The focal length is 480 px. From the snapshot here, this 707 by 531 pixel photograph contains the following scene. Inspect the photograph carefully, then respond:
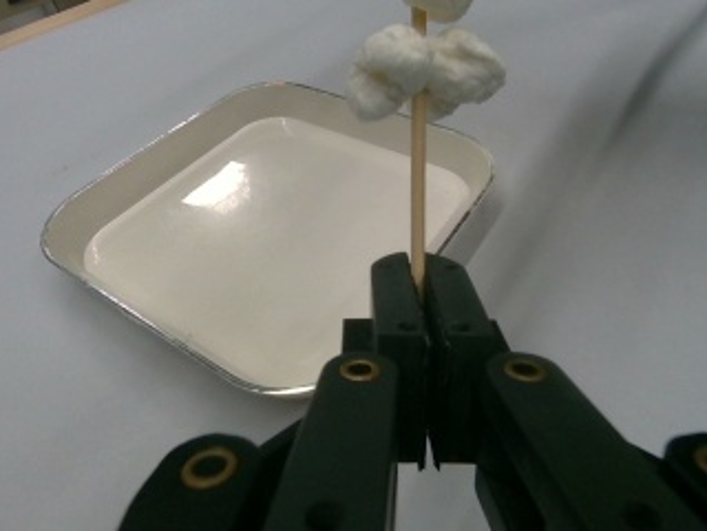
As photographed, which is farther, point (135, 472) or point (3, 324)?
point (3, 324)

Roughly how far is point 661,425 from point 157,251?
0.646 feet

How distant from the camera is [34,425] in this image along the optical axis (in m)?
0.16

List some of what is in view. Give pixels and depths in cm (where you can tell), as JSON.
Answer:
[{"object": "shallow white rectangular tray", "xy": [118, 211], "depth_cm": 22.1}, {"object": "thin wooden skewer", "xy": [418, 164]}]

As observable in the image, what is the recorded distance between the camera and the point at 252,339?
6.85 inches

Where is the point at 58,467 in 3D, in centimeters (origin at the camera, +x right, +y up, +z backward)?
(-9.0, -6.2, -14.8)

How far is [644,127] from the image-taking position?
0.818ft

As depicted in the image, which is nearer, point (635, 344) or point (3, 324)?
point (635, 344)

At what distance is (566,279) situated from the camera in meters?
0.18

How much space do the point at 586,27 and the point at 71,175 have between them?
1.126 feet

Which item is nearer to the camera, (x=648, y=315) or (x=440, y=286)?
(x=440, y=286)

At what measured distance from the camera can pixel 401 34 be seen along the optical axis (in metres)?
0.10

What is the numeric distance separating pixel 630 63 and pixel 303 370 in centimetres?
28.4

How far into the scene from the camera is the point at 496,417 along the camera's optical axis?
0.07 m

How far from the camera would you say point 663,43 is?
0.31 meters

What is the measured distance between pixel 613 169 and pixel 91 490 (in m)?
0.25

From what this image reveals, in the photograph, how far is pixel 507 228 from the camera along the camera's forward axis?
20.5 cm

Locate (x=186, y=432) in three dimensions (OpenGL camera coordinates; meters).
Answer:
(-0.053, -0.053, -0.153)
